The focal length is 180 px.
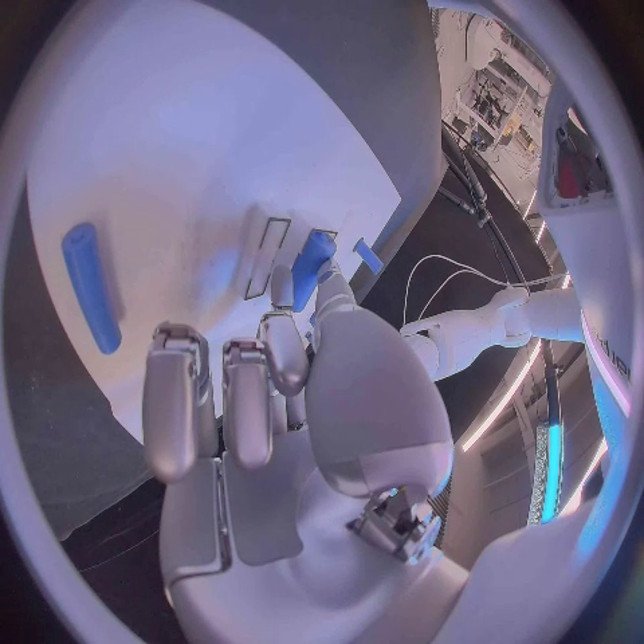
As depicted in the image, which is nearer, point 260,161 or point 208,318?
point 260,161

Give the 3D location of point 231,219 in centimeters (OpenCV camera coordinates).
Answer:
(-4.6, -4.5, 8.6)

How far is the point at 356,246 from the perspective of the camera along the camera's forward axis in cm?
23.7

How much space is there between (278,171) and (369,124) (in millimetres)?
91

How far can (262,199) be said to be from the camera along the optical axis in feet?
0.304

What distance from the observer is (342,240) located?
205 millimetres

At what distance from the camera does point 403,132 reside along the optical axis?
14.5 cm

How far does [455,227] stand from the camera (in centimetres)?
51.4

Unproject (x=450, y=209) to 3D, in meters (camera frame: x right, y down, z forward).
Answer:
(0.498, -0.332, 0.513)

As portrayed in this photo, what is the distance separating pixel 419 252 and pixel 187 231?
719 mm

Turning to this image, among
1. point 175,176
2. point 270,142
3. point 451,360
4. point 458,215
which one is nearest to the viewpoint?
point 175,176

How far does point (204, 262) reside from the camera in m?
0.090

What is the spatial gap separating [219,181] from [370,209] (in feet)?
0.644

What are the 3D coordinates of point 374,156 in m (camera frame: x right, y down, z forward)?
(0.058, -0.129, 0.143)

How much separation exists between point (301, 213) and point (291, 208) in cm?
1.2

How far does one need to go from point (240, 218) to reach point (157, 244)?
0.151 ft

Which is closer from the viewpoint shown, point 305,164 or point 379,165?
point 305,164

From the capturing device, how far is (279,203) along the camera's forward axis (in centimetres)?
10.5

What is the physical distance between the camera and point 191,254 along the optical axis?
80 mm

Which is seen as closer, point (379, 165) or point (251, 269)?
point (251, 269)

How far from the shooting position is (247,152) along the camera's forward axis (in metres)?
0.068

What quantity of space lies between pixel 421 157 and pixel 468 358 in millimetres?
323

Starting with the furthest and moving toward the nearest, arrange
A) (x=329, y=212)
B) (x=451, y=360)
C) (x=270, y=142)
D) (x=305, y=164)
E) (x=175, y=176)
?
(x=451, y=360)
(x=329, y=212)
(x=305, y=164)
(x=270, y=142)
(x=175, y=176)
